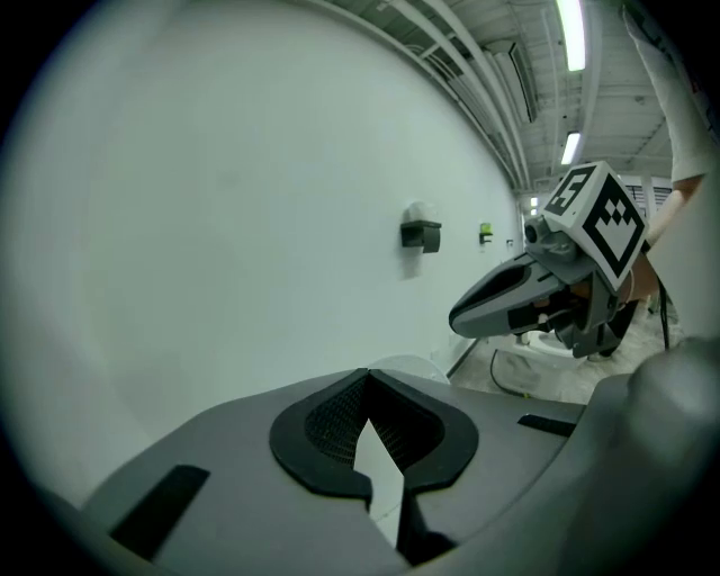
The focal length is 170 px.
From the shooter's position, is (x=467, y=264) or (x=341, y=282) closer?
(x=341, y=282)

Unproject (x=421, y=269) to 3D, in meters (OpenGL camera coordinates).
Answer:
(0.276, 0.079, -0.800)

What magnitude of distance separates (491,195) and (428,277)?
1863 mm

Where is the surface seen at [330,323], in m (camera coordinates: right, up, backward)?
(-0.108, -0.120, -0.523)

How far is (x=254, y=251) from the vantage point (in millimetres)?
378

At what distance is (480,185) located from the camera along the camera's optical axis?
142.1 cm

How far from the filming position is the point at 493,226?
1690 millimetres

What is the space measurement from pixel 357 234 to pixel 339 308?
255mm

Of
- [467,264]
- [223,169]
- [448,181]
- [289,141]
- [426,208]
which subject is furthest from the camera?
[467,264]

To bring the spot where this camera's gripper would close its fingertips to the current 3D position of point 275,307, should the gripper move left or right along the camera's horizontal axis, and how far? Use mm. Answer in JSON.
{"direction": "left", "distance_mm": 245}

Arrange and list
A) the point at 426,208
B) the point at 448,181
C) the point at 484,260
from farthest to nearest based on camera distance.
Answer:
the point at 484,260 → the point at 448,181 → the point at 426,208

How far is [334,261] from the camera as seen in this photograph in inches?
20.43

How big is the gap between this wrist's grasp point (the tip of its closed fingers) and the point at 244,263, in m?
0.408

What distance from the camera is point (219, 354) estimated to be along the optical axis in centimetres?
33.1

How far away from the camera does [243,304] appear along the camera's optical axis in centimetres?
36.8

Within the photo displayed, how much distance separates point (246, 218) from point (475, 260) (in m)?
1.560

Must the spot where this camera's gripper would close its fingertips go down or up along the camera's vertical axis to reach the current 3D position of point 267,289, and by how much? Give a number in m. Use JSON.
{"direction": "up", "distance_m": 0.043}

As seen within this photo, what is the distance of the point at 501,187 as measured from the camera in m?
2.180

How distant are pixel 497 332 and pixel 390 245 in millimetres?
580

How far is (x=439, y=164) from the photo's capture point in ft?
2.881

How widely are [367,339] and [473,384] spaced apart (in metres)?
1.017

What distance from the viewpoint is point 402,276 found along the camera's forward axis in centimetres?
71.5

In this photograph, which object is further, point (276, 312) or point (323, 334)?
point (323, 334)

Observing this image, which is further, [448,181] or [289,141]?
[448,181]

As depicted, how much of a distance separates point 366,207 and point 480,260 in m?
1.375

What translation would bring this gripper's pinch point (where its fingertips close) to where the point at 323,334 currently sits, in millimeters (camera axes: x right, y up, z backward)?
(-136, -100, -401)

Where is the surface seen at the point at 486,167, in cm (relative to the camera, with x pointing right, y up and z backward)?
(156.1, 152.0, -163.2)
